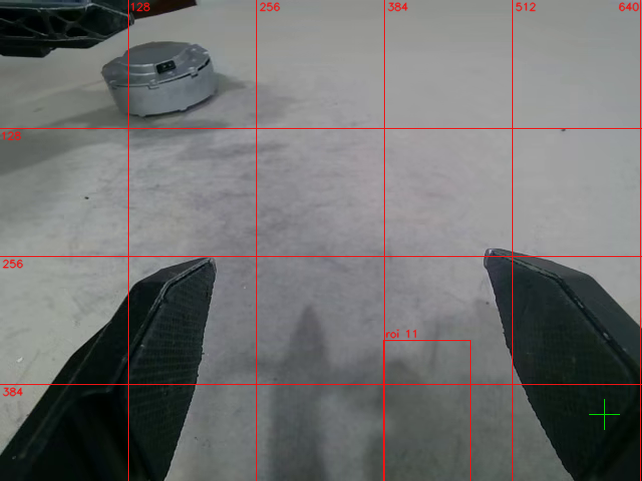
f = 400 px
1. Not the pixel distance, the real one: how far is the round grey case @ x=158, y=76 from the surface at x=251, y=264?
190 mm
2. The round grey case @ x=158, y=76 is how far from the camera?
293 mm
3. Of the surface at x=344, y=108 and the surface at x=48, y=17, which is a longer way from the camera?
The surface at x=344, y=108
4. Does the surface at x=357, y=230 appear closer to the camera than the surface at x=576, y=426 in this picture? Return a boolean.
False
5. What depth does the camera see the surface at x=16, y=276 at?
198 mm
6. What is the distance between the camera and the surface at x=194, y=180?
250 mm
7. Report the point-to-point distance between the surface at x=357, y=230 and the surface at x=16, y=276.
175 mm
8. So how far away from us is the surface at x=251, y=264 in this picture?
190 mm
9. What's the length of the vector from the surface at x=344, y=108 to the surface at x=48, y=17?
193 mm
